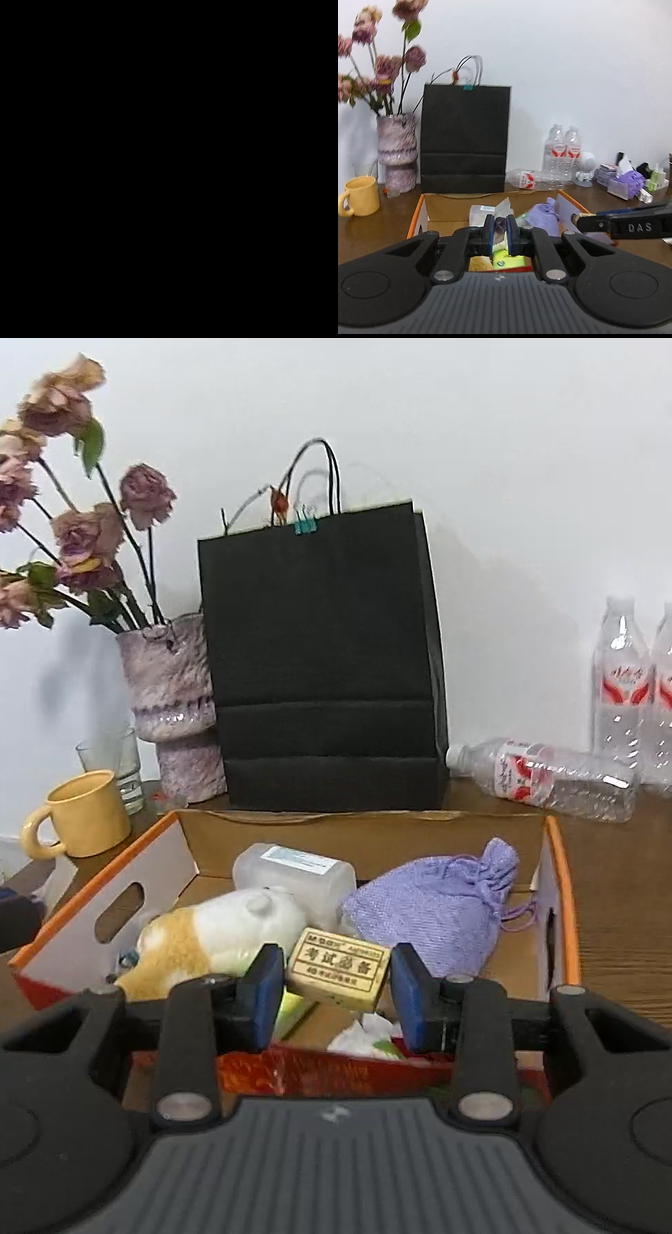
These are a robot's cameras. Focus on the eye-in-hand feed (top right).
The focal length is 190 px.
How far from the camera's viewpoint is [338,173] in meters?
0.558

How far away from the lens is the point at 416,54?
1.246 feet

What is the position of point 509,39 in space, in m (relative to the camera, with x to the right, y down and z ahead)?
(0.019, -0.451, 0.569)

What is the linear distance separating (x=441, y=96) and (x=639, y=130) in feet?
3.013

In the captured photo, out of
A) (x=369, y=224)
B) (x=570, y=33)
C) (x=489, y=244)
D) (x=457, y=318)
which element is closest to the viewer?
(x=457, y=318)

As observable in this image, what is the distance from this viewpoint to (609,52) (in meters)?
0.648

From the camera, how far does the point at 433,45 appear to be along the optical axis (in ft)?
1.714

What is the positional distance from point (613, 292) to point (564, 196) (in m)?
0.413

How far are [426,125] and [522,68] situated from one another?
38.3 centimetres

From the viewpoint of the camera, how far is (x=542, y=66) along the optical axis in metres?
0.622

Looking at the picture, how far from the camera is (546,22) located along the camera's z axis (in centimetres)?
56.9

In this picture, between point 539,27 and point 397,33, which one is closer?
point 397,33

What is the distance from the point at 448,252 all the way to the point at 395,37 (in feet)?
2.390

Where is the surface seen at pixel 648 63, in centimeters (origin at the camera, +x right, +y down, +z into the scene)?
(77.5, -56.2, 70.4)

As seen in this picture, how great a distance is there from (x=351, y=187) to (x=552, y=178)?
1.992 ft

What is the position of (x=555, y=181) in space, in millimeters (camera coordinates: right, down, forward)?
(167, 48, 616)

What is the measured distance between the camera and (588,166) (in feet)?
2.285

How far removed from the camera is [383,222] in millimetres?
375

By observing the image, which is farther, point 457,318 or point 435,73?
point 435,73

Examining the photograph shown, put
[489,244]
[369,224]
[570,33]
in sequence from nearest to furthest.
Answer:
[489,244], [369,224], [570,33]

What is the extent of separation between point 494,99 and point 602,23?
0.665 meters

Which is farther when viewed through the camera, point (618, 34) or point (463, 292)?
point (618, 34)

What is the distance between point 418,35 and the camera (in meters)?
0.497
